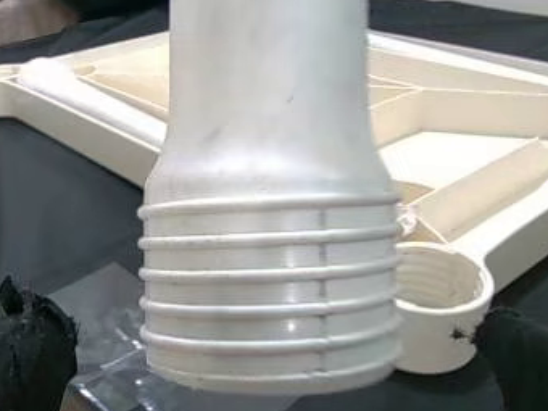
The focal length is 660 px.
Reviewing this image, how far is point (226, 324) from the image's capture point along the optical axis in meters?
0.12

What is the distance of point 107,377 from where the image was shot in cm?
30.4

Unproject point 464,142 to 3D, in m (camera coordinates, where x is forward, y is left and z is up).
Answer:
(0.529, -0.150, 0.048)

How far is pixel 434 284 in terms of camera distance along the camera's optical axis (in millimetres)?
312

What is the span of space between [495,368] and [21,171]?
0.48m

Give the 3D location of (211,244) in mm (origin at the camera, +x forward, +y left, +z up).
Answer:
(119, 11, -7)

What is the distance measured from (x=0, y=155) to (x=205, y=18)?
468 mm

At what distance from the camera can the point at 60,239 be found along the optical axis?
422 mm

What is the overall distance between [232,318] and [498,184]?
31.9cm

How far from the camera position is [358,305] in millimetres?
121

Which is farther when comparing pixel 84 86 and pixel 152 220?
pixel 84 86

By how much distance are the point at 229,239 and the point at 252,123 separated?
0.02m

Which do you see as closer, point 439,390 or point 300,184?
point 300,184

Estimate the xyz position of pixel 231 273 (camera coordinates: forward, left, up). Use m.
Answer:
(0.118, 0.008, -0.012)

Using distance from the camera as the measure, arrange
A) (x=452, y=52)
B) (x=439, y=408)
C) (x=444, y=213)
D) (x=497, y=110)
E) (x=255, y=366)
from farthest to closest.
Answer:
(x=452, y=52) → (x=497, y=110) → (x=444, y=213) → (x=439, y=408) → (x=255, y=366)

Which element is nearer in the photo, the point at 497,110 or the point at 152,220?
the point at 152,220

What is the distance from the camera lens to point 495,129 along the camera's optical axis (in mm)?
536

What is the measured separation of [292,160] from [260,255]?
0.02m

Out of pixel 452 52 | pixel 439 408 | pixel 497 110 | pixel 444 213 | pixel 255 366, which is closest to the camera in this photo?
pixel 255 366

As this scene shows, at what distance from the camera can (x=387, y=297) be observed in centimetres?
12.6

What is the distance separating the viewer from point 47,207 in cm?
46.2

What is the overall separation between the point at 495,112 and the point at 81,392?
1.276ft

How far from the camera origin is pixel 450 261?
1.034 feet
